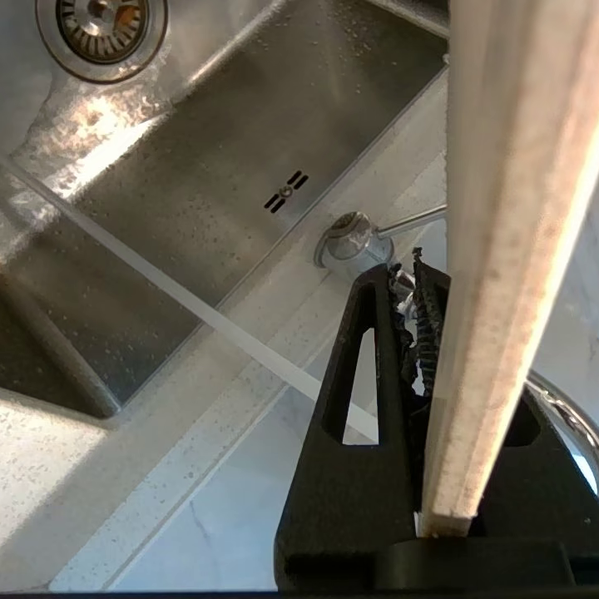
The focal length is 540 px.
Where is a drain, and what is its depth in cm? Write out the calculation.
Position in the image: (101, 34)
Opposite edges: (44, 41), (160, 41)
Size in the image = 160 − 44 = 116 px
Physical size ≈ 10.2 cm
Depth = focal length × physical size ÷ size in the image = 540 × 10.2 ÷ 116 = 47.5 cm
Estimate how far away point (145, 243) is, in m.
0.507
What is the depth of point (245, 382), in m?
0.542
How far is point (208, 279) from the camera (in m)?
0.494
